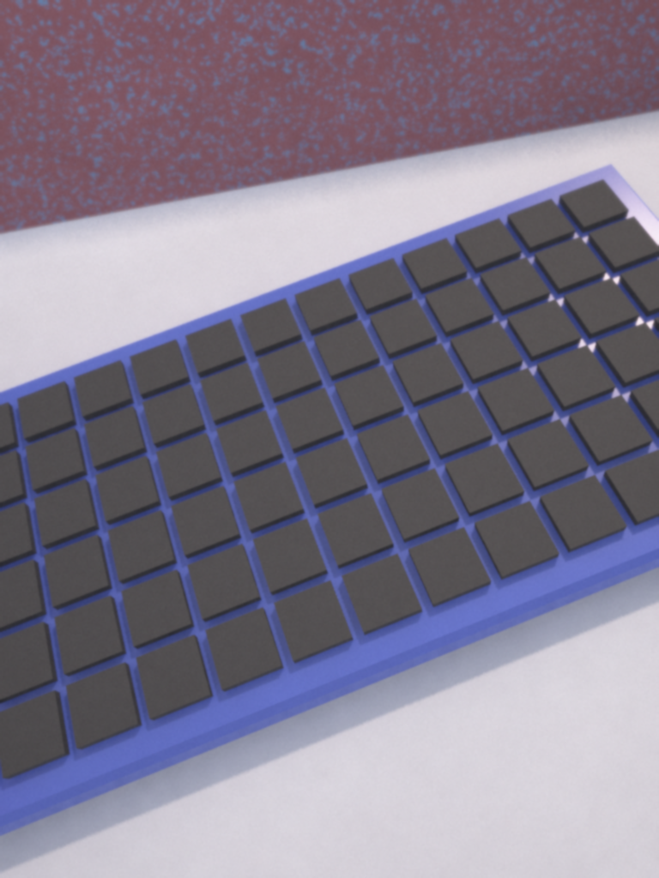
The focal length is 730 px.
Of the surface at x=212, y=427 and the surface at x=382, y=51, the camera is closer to the surface at x=212, y=427.
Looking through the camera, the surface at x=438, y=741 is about 18.6 cm away.
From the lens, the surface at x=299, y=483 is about 21.1 cm away.
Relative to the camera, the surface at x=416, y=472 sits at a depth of 20.7 cm.
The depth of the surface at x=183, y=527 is 20.5 cm.
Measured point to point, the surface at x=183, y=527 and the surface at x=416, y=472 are 6.7 cm apart.
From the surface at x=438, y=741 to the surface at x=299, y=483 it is 7.8 cm.
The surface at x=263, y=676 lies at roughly 18.6 cm from the camera.
